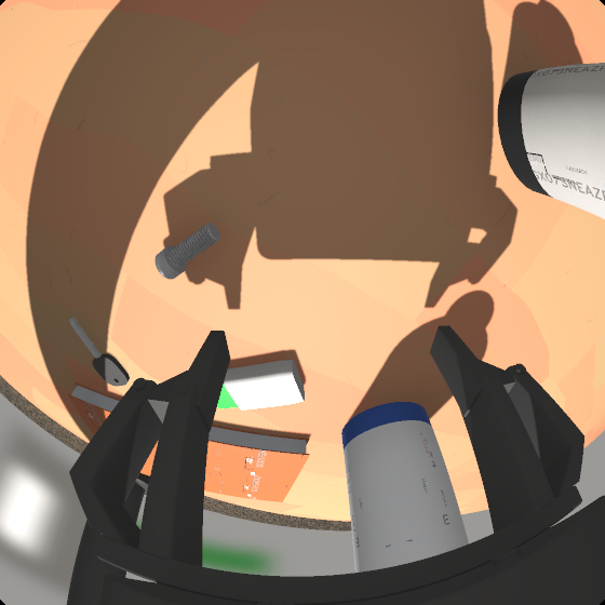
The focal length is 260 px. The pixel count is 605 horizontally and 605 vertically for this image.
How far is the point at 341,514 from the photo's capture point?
31.1cm

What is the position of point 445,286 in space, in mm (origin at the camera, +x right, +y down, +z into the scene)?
(66, -7, 109)

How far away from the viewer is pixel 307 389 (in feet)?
0.468

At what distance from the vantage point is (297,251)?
0.332ft

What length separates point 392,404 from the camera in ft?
0.492

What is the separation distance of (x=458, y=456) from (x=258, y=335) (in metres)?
0.256

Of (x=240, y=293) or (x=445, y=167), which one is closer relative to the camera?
(x=445, y=167)

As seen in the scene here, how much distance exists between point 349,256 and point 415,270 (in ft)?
0.099

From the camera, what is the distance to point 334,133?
7.8 cm

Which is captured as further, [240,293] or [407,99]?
[240,293]

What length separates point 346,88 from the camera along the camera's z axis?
6.9 cm

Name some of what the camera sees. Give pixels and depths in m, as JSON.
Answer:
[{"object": "bottle", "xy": [398, 488], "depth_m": 0.104}, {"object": "book", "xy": [228, 453], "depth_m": 0.161}, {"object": "plug", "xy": [261, 386], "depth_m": 0.123}, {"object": "bolt", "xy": [185, 251], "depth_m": 0.090}, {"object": "key", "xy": [103, 361], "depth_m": 0.131}]

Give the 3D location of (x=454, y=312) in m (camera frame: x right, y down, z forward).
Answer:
(0.076, 0.005, 0.117)

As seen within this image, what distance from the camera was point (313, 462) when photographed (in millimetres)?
195

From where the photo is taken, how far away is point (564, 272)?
0.103 m

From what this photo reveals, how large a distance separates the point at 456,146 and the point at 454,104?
0.018 meters

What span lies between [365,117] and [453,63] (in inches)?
1.84
